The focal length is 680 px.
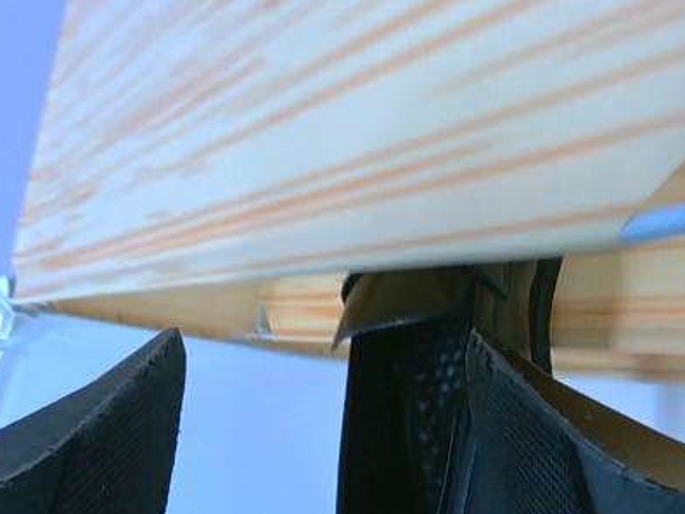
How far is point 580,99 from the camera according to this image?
0.329 feet

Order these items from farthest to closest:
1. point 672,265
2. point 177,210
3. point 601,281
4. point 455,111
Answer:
point 601,281 > point 672,265 > point 177,210 > point 455,111

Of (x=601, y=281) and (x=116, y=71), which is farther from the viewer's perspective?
(x=116, y=71)

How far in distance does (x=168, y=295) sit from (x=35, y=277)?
126 mm

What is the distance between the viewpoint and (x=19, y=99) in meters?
0.543

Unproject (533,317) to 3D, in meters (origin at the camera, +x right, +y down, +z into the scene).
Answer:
(0.078, 0.025, 0.277)

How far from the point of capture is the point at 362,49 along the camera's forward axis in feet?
0.491

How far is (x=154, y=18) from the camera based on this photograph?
0.275m

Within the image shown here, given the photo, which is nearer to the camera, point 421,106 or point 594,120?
point 594,120

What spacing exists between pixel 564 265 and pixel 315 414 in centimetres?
32.7

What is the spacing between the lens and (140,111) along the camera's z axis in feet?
0.860

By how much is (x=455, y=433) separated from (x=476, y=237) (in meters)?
0.140

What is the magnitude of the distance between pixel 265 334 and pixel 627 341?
26.7 cm

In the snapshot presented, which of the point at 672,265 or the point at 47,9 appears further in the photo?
the point at 47,9

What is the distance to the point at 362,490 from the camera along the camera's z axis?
0.264m

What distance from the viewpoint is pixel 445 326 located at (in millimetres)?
254

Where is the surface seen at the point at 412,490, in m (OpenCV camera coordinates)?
(0.026, 0.086, 0.250)

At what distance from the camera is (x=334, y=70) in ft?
0.516

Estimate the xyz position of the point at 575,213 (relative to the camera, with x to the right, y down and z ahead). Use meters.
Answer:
(0.033, -0.006, 0.097)

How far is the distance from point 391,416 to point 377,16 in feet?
0.543

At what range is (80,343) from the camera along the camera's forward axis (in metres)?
0.418

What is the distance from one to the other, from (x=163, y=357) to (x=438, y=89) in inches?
2.84

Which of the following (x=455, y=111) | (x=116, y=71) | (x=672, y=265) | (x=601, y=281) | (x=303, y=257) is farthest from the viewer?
(x=116, y=71)
